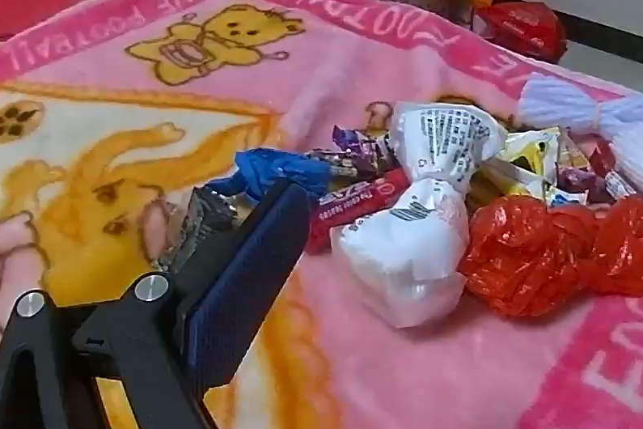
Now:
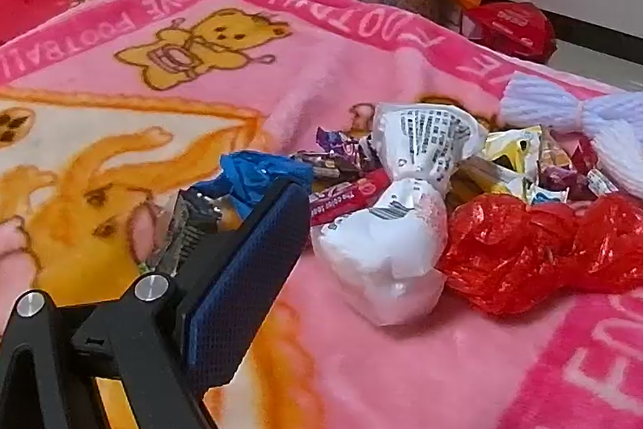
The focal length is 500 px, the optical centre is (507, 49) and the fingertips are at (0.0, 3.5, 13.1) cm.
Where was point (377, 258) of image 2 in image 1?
[398, 260]
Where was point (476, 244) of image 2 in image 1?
[498, 246]
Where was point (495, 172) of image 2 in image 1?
[514, 174]
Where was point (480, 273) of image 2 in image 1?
[501, 275]
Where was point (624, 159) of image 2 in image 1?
[642, 162]
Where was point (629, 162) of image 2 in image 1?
out of view
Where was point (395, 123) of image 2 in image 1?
[415, 122]
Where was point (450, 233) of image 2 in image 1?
[472, 235]
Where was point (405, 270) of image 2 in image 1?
[426, 272]
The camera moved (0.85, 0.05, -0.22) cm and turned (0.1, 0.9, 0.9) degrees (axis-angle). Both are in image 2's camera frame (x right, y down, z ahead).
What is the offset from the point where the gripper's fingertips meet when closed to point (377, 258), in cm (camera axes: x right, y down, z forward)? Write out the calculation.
Same point in image 1: (398, 260)
Lens distortion: too large to triangulate
Estimated depth ≈ 21.4 cm
Right of the camera ≈ -6.1 cm
Down from the camera ≈ 9.8 cm
Offset = (right, down, depth) - fingertips = (-6.1, 9.8, 21.4) - (0.0, 3.5, 13.1) = (-6.1, 6.3, 8.3) cm
Would the fingertips close on that exact spot? no
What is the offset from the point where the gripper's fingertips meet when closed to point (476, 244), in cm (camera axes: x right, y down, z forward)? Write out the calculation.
Same point in image 1: (498, 246)
Lens distortion: too large to triangulate
Estimated depth ≈ 24.4 cm
Right of the camera ≈ -1.6 cm
Down from the camera ≈ 10.0 cm
Offset = (right, down, depth) - fingertips = (-1.6, 10.0, 24.4) - (0.0, 3.5, 13.1) = (-1.6, 6.5, 11.3) cm
Would the fingertips close on that exact spot? no
